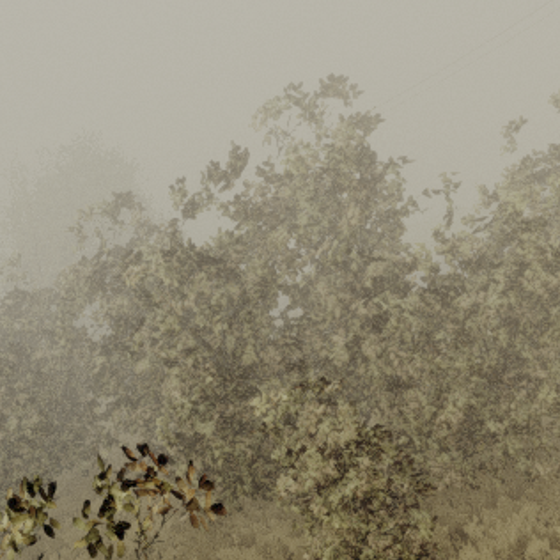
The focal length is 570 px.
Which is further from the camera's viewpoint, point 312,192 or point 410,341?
point 312,192

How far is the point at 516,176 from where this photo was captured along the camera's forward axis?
11.3 metres

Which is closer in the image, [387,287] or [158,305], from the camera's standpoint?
[158,305]

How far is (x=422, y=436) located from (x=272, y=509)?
3.51 metres

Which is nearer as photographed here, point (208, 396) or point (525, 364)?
point (208, 396)

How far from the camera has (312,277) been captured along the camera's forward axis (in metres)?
11.7

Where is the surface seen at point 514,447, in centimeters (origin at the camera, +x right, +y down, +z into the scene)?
(337, 249, 902)

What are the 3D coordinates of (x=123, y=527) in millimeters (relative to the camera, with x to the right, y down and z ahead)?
(-693, 1079, 2393)

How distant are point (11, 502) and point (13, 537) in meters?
0.22

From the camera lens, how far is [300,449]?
253 inches

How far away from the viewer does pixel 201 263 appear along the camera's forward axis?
9.70 metres

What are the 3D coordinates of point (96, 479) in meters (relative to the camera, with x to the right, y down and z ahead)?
(-0.85, 0.92, 2.50)

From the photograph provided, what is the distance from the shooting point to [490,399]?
396 inches

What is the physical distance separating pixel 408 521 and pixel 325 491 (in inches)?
39.2

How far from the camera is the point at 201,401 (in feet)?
30.8

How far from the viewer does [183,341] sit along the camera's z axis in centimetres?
968

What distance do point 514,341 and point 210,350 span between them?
16.1 feet

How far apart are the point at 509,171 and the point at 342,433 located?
699cm

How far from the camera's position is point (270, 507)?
11286 mm

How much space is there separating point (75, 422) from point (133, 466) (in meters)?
13.3

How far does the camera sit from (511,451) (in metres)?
8.98

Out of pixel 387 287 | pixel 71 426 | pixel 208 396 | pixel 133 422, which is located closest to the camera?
pixel 208 396

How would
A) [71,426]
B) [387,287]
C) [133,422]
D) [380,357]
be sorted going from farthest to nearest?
[71,426] → [133,422] → [387,287] → [380,357]
